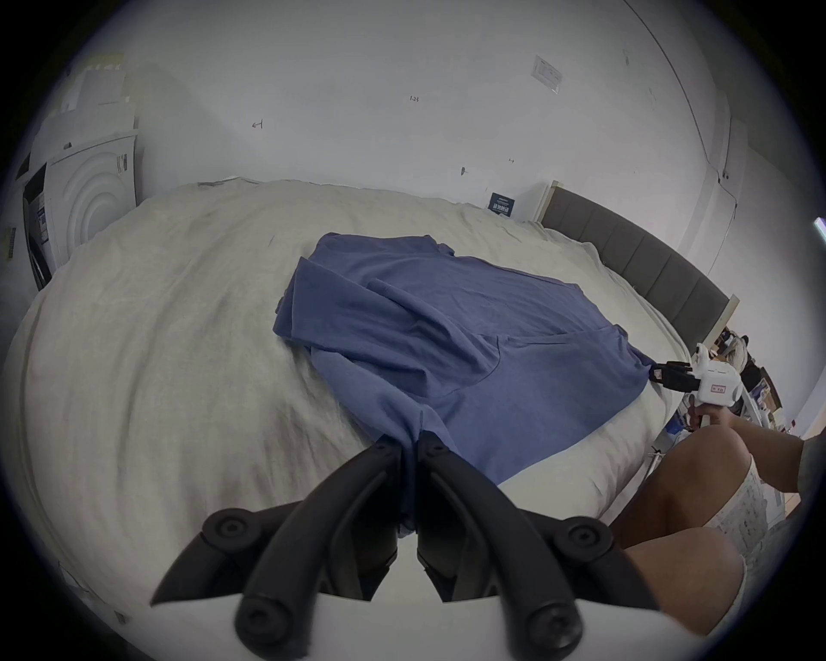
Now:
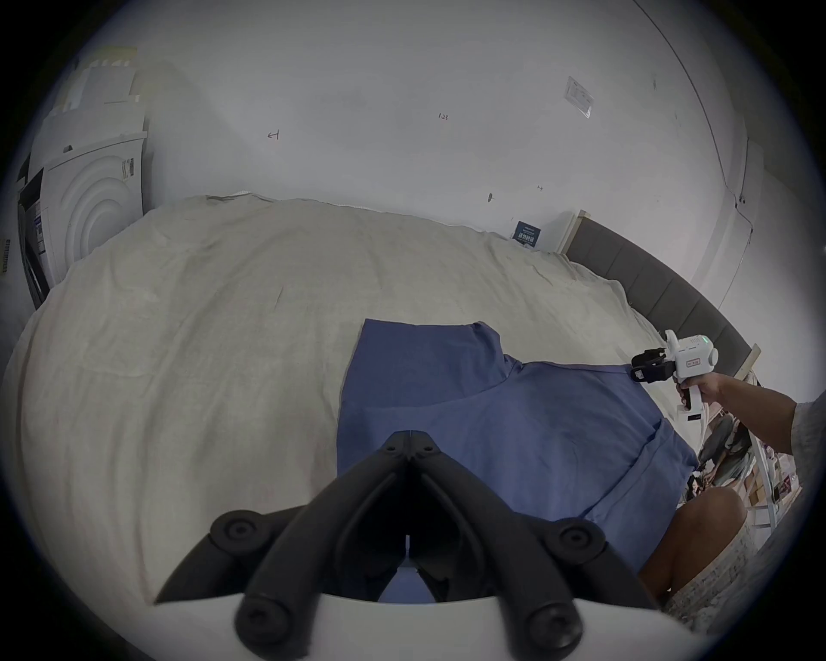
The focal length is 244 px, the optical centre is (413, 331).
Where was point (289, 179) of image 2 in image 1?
[273, 163]
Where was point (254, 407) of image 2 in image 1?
[251, 303]
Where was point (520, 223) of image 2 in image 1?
[494, 195]
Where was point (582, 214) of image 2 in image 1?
[555, 184]
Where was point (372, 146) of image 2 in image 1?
[349, 129]
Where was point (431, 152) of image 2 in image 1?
[404, 131]
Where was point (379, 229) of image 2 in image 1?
[357, 199]
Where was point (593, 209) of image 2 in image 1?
[565, 178]
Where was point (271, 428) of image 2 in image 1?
[263, 315]
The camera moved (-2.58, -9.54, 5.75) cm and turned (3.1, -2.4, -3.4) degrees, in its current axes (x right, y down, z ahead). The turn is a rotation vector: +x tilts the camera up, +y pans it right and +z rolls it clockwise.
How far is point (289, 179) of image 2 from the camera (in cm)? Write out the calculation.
Same point in image 1: (273, 163)
Lens distortion: too large to triangulate
Depth by eye: about 76.1 cm
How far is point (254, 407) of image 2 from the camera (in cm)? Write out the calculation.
Same point in image 1: (251, 303)
Lens distortion: too large to triangulate
Depth by eye: about 18.0 cm
